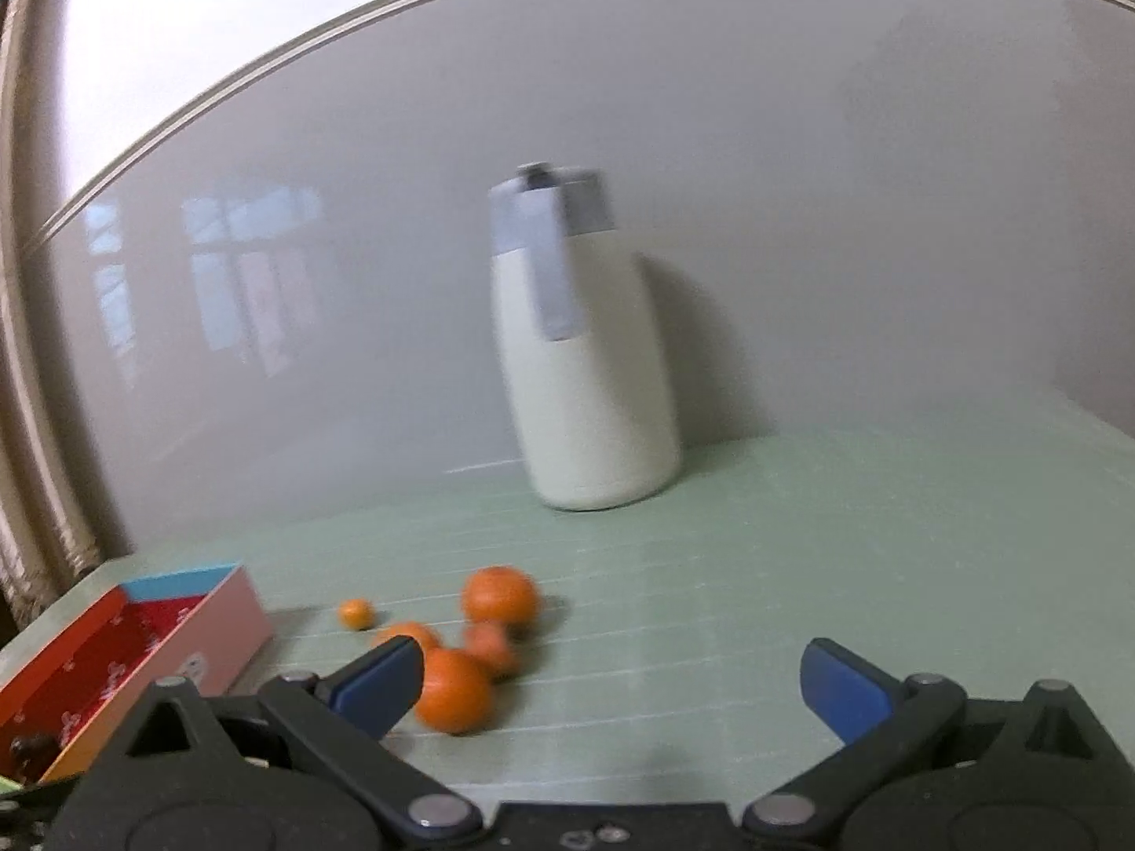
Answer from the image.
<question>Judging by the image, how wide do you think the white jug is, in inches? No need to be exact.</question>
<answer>5 inches</answer>
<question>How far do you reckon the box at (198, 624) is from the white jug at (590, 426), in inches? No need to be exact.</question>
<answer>12 inches</answer>
